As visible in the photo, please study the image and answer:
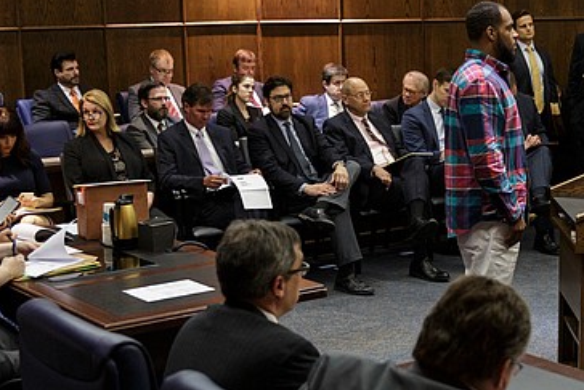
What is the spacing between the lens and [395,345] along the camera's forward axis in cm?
580

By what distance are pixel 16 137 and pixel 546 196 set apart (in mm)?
3193

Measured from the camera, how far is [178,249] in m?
4.76

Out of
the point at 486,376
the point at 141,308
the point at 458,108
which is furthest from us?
the point at 458,108

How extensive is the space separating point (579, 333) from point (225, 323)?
2.12 meters

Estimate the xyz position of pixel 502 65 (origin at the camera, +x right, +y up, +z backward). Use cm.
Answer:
(80, 50, -466)

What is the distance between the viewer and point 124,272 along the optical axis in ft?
14.2

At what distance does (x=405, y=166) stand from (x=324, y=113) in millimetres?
1196

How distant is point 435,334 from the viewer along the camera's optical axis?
1984mm

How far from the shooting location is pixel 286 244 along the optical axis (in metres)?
2.79

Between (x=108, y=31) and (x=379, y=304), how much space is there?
379 cm

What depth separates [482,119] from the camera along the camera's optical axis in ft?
15.0

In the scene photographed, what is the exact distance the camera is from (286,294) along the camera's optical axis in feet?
9.23

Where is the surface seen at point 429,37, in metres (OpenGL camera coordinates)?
(1.08, 1.24, -9.73)

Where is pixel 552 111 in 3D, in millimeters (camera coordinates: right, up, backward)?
(1904, 614, -8902)

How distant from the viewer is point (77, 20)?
9357mm

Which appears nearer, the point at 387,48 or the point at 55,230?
the point at 55,230

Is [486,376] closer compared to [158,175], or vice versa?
[486,376]

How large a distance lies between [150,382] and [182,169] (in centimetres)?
468

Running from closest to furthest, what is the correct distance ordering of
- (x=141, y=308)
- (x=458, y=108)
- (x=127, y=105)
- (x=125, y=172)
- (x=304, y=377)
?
(x=304, y=377) → (x=141, y=308) → (x=458, y=108) → (x=125, y=172) → (x=127, y=105)

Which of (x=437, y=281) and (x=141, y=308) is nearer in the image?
(x=141, y=308)

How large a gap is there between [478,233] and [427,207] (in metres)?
2.68

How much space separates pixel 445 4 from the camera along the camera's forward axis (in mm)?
9664
